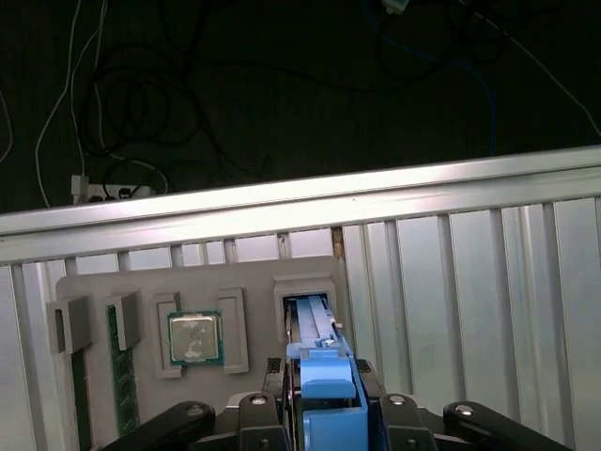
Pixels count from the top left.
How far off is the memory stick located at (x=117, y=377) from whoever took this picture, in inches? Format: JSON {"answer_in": 9.8}
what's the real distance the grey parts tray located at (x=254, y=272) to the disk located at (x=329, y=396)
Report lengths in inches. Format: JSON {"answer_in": 6.3}
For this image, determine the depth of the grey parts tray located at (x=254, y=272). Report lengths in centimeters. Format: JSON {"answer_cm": 26.8}
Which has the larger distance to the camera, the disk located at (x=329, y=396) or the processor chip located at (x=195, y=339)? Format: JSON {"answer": "processor chip"}
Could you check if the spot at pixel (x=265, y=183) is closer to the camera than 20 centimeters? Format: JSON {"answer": false}
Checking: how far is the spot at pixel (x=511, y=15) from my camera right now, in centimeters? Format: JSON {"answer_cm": 109.0}
